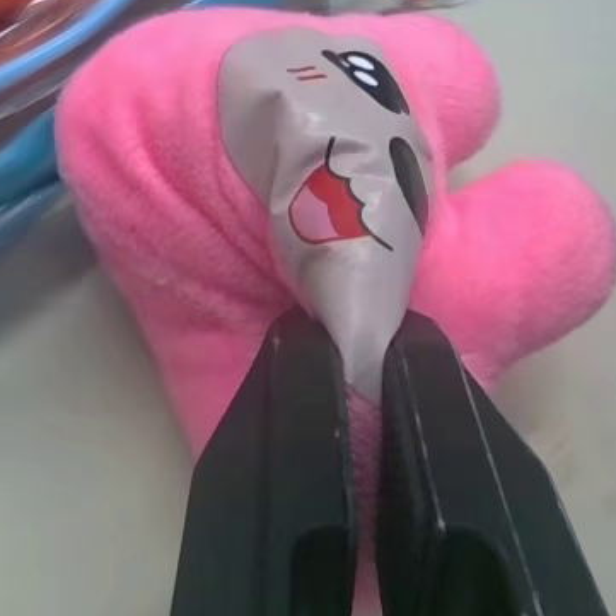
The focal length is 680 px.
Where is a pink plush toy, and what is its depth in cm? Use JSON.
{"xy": [256, 157], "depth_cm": 9.6}
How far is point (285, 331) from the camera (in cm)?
7.8
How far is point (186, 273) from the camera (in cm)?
10.4
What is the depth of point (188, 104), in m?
0.103
